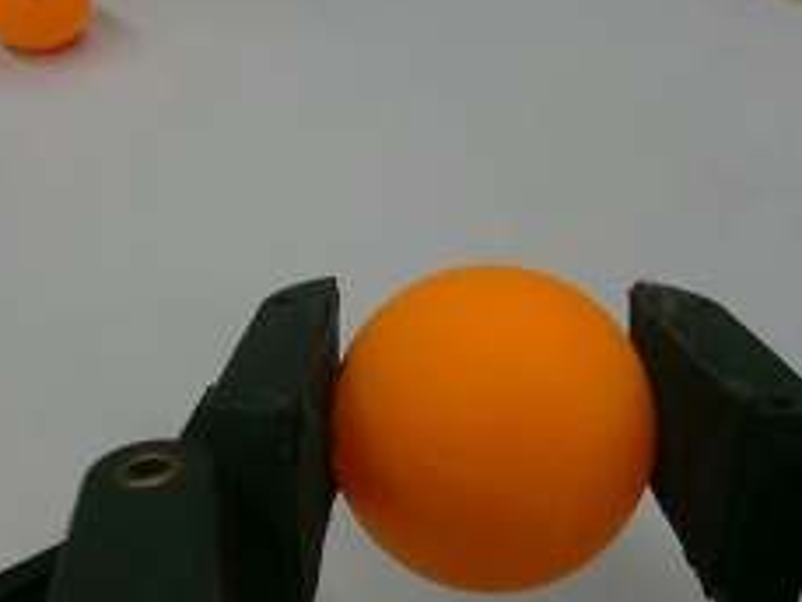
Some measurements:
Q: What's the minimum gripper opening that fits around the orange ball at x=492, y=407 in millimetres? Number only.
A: 35
